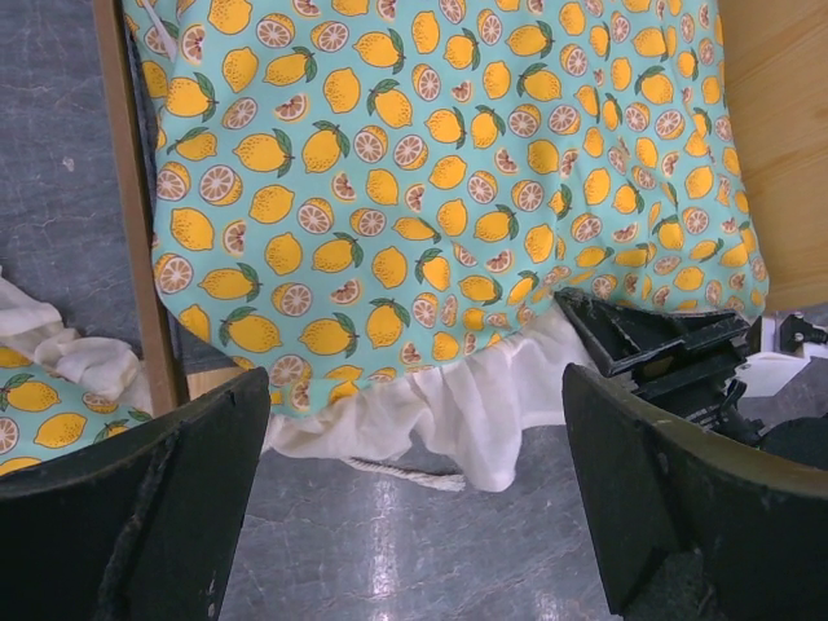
If you push the foot rail located at (x=130, y=196) toward the centre of the photo, on which side of it are you, right or left?
Answer: left
I want a half-size crop that excludes the foot rail located at (x=130, y=196). Which half do I discard, right or left?
Answer: left
